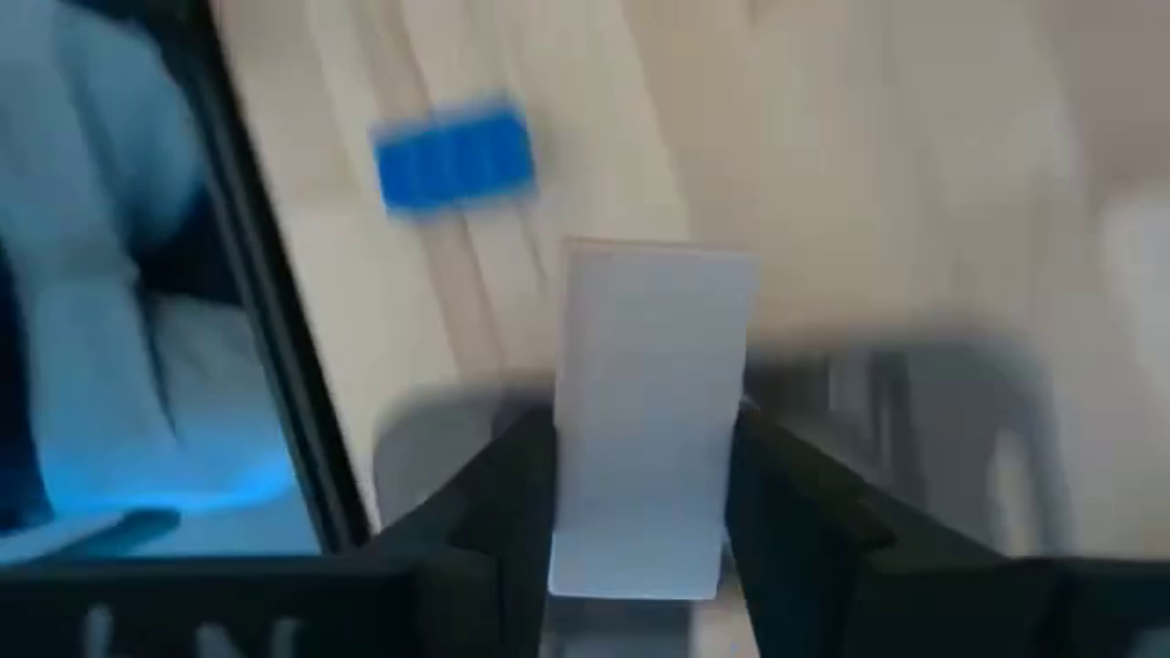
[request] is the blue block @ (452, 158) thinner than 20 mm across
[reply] nope
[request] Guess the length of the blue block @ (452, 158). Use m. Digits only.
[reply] 0.07
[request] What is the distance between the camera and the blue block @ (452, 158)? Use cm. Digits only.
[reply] 25
